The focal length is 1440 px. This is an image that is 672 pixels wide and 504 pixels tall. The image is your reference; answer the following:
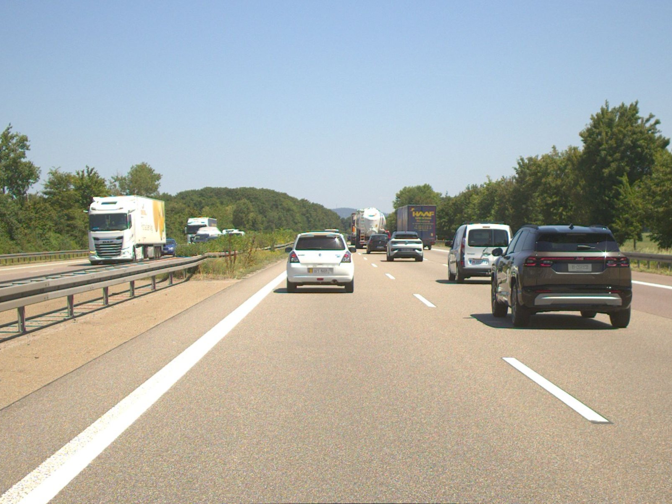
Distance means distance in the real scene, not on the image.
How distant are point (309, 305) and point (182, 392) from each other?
1587 cm

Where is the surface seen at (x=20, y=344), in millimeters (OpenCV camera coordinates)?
(-4199, 1223, 19194)

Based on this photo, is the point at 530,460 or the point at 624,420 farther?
the point at 624,420

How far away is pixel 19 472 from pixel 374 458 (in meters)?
2.38

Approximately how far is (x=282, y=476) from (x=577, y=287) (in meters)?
13.1

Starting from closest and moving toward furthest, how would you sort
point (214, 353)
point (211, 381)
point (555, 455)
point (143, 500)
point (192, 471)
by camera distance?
point (143, 500)
point (192, 471)
point (555, 455)
point (211, 381)
point (214, 353)

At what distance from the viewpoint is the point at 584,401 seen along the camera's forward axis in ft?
42.9

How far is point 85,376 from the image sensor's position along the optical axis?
15.1 metres

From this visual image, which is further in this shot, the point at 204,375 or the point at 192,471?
the point at 204,375

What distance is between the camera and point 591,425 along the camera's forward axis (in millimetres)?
11423

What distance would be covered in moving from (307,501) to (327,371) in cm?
769

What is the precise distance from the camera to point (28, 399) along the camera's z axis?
42.8ft

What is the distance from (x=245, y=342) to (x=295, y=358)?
2.32 meters

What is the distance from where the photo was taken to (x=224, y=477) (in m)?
8.98

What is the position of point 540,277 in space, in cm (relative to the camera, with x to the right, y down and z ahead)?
(309, 39, 2174)

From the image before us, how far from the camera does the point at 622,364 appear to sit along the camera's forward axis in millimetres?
16858

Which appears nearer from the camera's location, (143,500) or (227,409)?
(143,500)

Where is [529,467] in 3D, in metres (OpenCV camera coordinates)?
(1.27, 1.41, 9.45)

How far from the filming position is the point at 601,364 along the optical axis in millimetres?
16897

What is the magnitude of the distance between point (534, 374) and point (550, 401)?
249 centimetres

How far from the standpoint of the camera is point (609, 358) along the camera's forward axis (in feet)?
57.9

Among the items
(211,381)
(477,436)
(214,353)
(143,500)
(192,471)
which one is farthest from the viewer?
(214,353)

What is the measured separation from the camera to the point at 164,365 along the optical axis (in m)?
16.4
